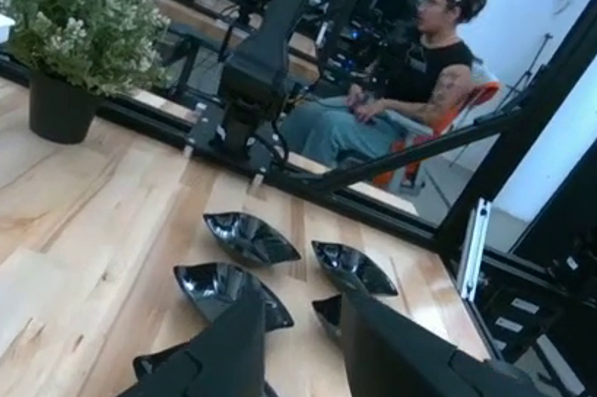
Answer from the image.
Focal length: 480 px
the plate at (355, 273) depth along approach from the fingertips	0.385 meters.
the plate at (355, 273) sideways distance from gripper	Right 0.091 meters.
